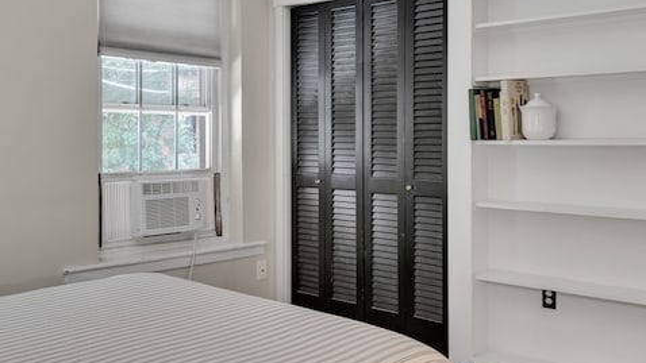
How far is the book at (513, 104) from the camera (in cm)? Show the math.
Opposite edges: (514, 79), (514, 140)
True size ~ 29.2 cm
Apparent size = 140 - 79 = 61 px
Focal length ~ 650 px
Depth = focal length * true size / apparent size = 650 * 29.2 / 61 = 311.1 cm
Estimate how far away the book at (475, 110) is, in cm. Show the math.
Opposite edges: (473, 87), (475, 140)
True size ~ 26.0 cm
Apparent size = sqrt((475 - 473)**2 + (140 - 87)**2) = 53 px
Depth = focal length * true size / apparent size = 650 * 26.0 / 53 = 318.9 cm
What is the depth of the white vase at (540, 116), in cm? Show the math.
Opposite edges: (538, 93), (538, 140)
True size ~ 22.1 cm
Apparent size = 140 - 93 = 47 px
Depth = focal length * true size / apparent size = 650 * 22.1 / 47 = 305.6 cm
